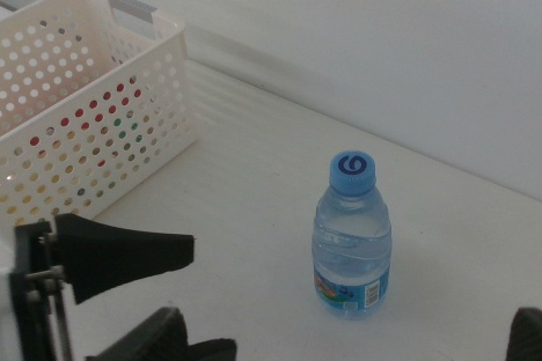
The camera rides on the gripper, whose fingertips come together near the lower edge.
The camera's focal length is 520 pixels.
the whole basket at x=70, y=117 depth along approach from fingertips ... 359 mm
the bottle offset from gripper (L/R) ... 18 mm right
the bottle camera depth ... 380 mm
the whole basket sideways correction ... 226 mm left
